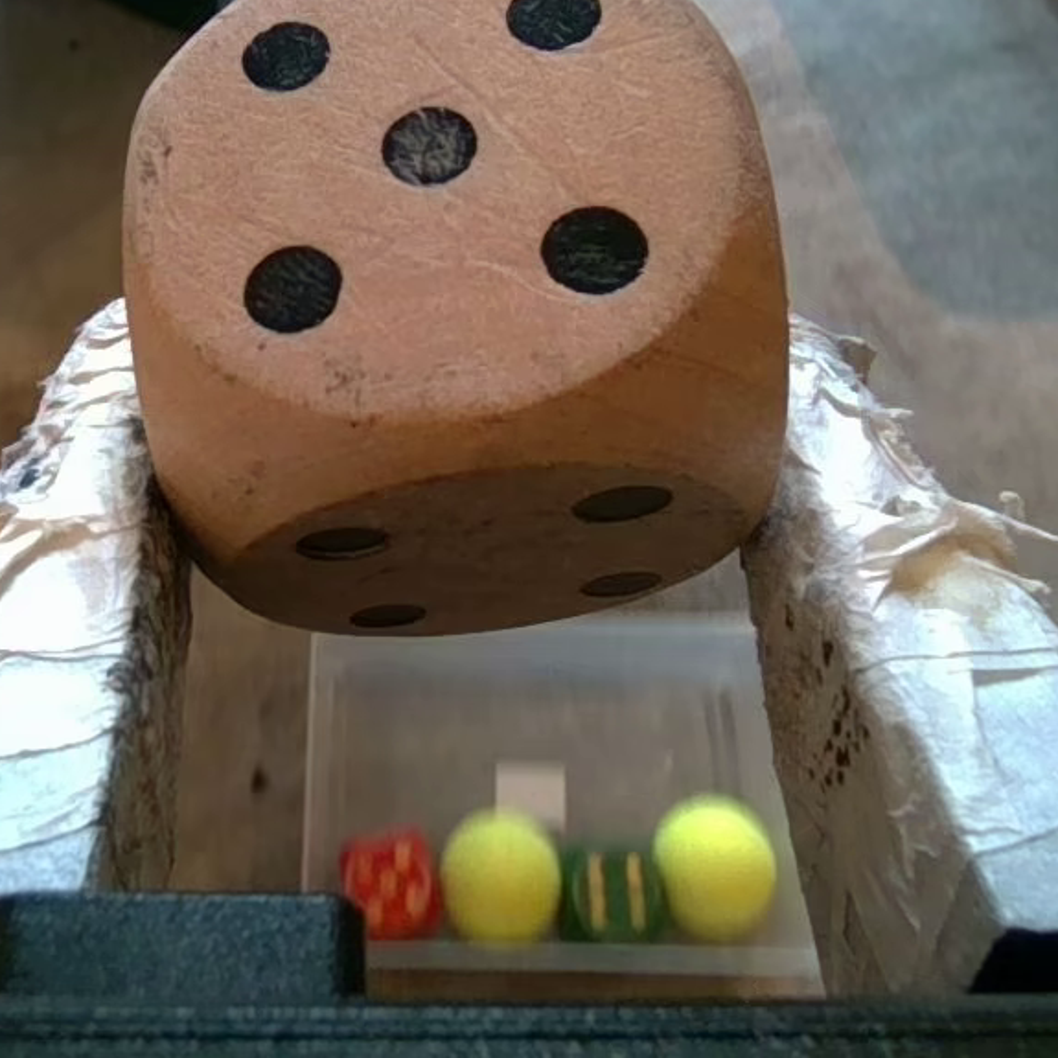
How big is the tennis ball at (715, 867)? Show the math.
Actual size ≈ 5.9 cm
Edge pixels: (664, 882), (771, 852)
Apparent size = sqrt((771 - 664)^2 + (882 - 852)^2) = 111 px
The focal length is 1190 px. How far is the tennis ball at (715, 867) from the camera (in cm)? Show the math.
Distance = focal length * actual size / apparent size = 1190 * 5.9 / 111 = 63.3 cm
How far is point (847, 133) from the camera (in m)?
0.939
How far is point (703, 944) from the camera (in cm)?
63.2
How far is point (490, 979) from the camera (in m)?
0.628
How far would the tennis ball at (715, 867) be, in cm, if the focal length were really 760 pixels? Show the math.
Distance = focal length * actual size / apparent size = 760 * 5.9 / 111 = 40.4 cm
